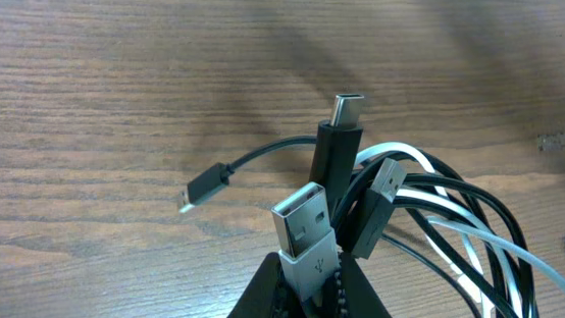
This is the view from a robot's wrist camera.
Q: Please work out how wide the white USB plug located at (307,252) is. [millimetres]
A: 14 millimetres
Q: Looking at this photo, what's the depth of the black USB plug located at (366,220)?
a) 156 millimetres
b) 104 millimetres
A: b
